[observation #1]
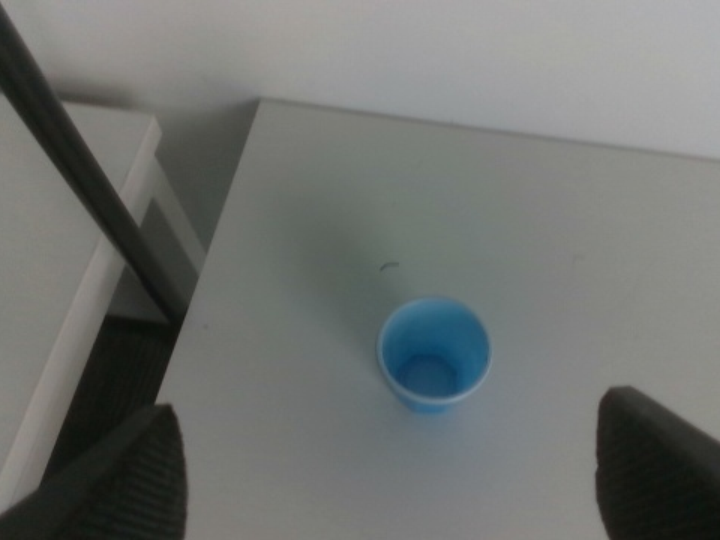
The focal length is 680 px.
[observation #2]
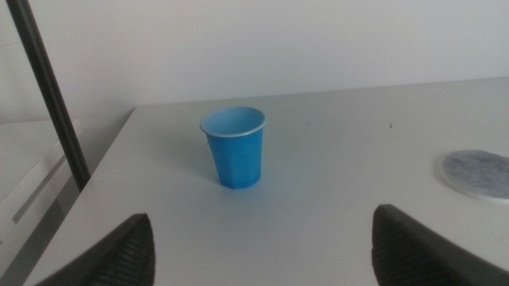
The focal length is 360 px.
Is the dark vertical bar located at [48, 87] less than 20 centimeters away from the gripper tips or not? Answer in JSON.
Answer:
{"value": false}
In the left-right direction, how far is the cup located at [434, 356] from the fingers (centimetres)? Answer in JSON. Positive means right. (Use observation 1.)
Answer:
{"right_cm": 4.1}
